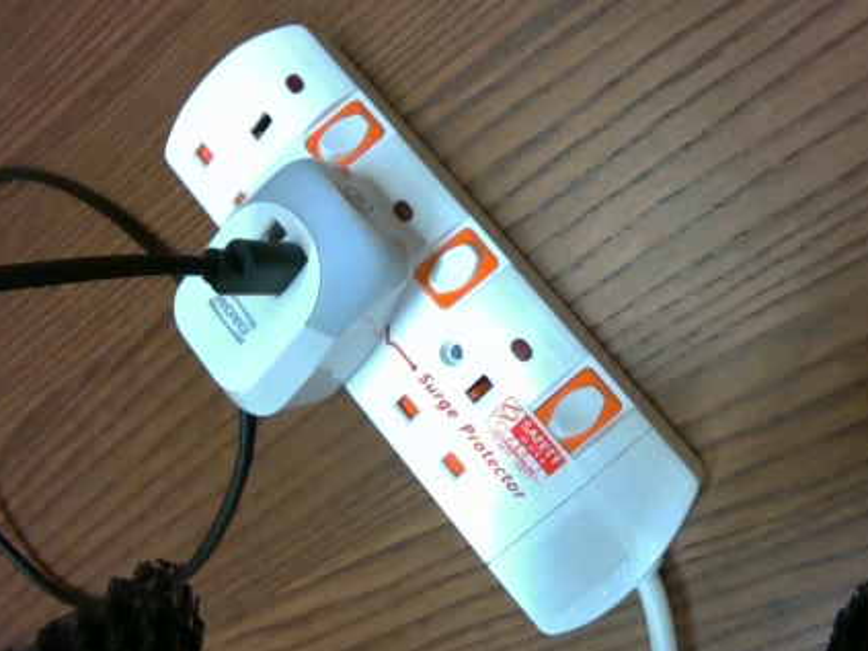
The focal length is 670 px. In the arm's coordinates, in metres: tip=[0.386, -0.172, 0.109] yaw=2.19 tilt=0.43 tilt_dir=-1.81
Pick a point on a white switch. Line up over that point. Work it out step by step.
White switch: at (581, 407)
Going straight down, the gripper lands at: (631, 458)
Gap right in the image ≈ -0.014 m
Gap up in the image ≈ 0.013 m
Image right, in the arm's axes = (cos(yaw), sin(yaw)) = (cos(2.19), sin(2.19)) = (-0.580, 0.814)
Image up, in the arm's axes = (-sin(yaw), cos(yaw)) = (-0.814, -0.580)
Move = gap right * image right + gap up * image up = -0.014 * (-0.580, 0.814) + 0.013 * (-0.814, -0.580) = (-0.002, -0.019) m
Target = tip + move = (0.386, -0.172) + (-0.002, -0.019) = (0.384, -0.191) m
Distance to move = sqrt((-0.002)^2 + (-0.019)^2) = 0.019 m
Already lined up (within 0.02 m)? 0.019 < 0.02, so yes
